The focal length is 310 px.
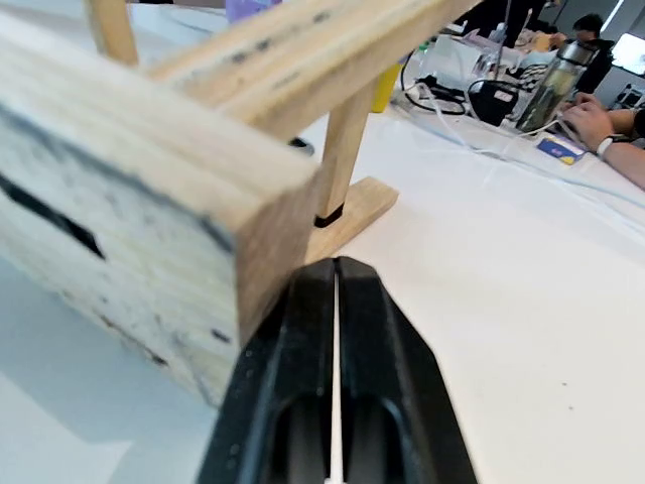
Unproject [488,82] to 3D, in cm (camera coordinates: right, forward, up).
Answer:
(33.6, 64.1, 36.5)

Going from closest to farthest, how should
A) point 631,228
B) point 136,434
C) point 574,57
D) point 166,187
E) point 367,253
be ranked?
point 166,187, point 136,434, point 367,253, point 631,228, point 574,57

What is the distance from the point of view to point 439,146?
484 mm

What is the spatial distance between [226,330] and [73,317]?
13.9cm

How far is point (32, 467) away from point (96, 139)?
13.6cm

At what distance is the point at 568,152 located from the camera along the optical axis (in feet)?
2.07

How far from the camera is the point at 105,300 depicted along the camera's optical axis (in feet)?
0.38

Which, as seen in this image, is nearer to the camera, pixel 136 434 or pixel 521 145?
pixel 136 434

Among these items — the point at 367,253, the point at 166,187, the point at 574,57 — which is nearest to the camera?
the point at 166,187

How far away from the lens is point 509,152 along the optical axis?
55.8cm

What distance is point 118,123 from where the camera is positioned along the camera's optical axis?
6.1 cm

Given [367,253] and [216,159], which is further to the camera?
[367,253]

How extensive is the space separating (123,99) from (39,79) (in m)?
0.02

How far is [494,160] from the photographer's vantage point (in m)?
0.51

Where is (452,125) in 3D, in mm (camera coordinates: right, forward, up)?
(240, 590, 252)

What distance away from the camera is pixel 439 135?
1.726 ft

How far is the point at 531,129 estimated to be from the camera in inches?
25.82

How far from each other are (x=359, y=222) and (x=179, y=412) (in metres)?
0.19

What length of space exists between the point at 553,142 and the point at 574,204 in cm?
28.6

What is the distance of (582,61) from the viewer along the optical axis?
56.6 centimetres

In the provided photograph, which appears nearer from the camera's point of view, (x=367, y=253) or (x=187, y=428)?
(x=187, y=428)

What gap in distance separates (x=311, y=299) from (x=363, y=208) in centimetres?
21.9

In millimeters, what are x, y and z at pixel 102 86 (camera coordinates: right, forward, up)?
(-49, 67, 37)
